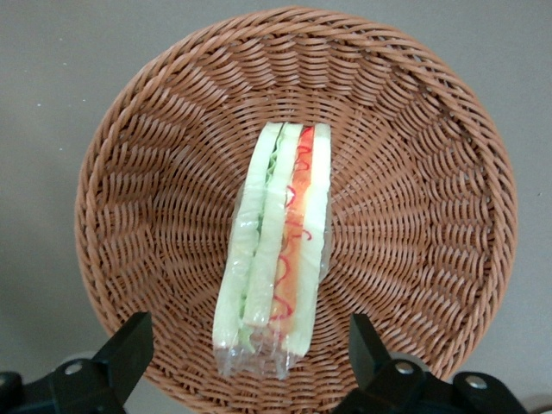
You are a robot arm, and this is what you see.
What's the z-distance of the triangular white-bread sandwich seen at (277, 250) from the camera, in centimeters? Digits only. 17.6
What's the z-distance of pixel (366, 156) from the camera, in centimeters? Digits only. 24.8
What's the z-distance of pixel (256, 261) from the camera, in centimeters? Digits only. 17.1
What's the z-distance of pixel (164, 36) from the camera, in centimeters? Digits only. 25.1
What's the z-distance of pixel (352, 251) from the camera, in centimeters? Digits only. 26.3
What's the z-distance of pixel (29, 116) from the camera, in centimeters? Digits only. 26.3
